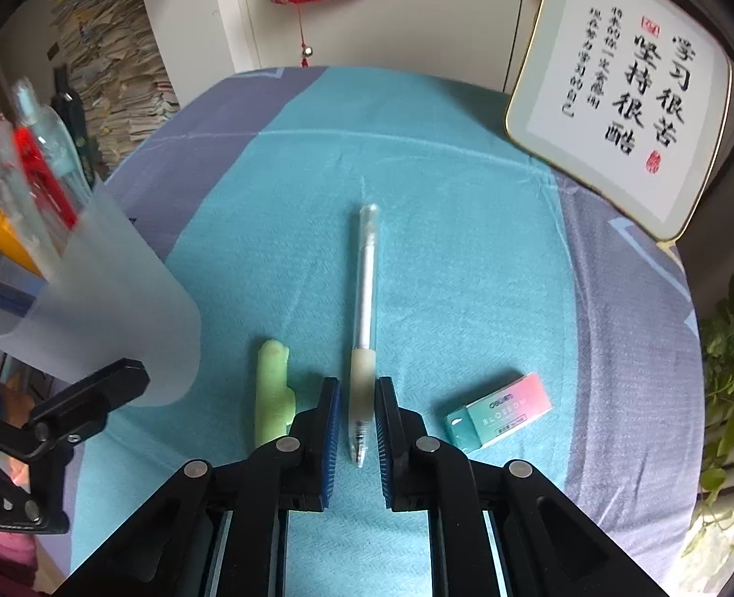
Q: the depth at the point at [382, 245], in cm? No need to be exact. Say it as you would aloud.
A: seventeen centimetres
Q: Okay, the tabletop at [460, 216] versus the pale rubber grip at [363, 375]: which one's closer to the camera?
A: the pale rubber grip
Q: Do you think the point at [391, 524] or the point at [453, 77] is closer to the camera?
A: the point at [391, 524]
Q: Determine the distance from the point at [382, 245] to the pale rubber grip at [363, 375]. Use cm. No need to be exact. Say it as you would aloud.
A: seven centimetres
